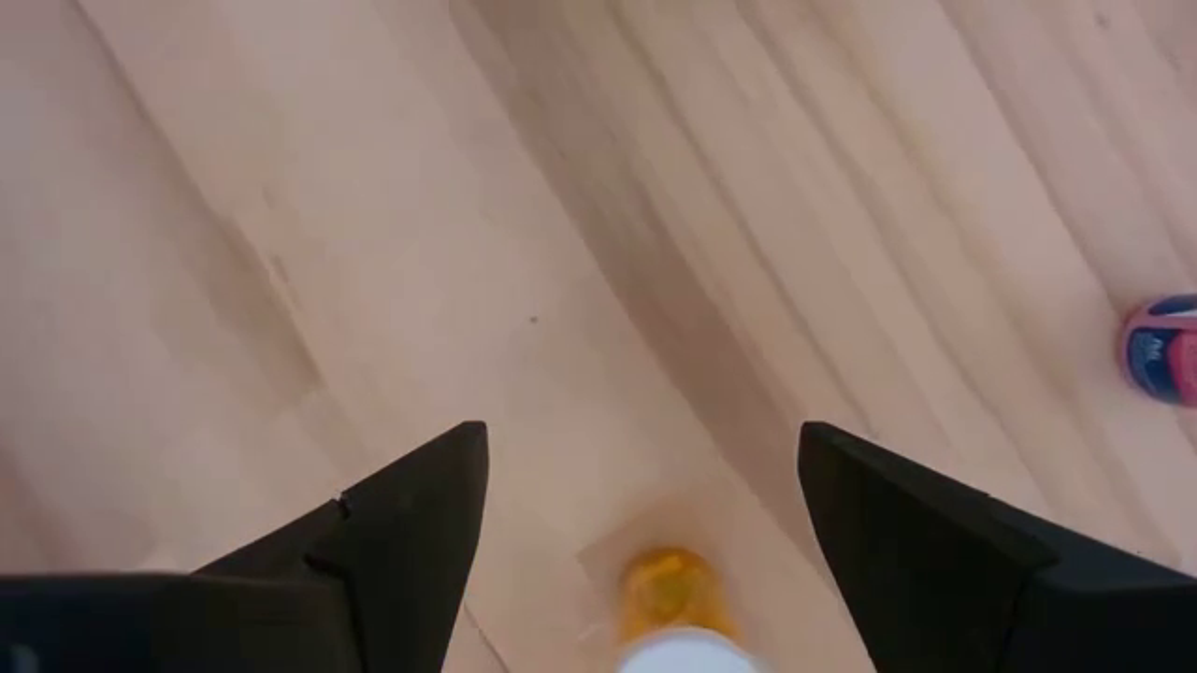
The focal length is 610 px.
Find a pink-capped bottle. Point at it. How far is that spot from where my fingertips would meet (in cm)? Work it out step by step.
Where the fingertips would meet: at (652, 442), depth ≈ 10.9 cm
Pink-capped bottle: at (1158, 346), depth ≈ 19.5 cm
Forward = object depth - fingertip depth = 19.5 - 10.9 = 8.6 cm
Right of the fingertips ≈ 17.2 cm
Down from the fingertips ≈ -1.6 cm
Distance = √(forward² + right² + down²) = √(8.6² + 17.2² + (-1.6)²) = 19.3 cm
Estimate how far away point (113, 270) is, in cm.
23.1
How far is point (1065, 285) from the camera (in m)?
0.212
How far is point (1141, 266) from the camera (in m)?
0.210
